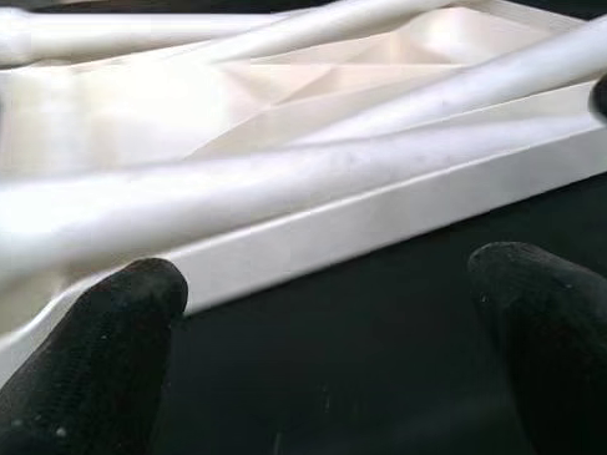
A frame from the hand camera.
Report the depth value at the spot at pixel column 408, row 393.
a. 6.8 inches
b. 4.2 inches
a
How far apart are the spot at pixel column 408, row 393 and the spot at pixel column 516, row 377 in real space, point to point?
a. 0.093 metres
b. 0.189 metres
a
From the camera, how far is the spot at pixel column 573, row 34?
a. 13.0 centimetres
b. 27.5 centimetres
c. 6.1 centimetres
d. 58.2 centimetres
b
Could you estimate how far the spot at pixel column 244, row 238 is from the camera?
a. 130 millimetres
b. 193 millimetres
b
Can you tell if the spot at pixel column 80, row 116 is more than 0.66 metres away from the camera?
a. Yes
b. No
b
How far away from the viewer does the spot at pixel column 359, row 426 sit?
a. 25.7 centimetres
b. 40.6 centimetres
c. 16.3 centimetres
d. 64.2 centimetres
c
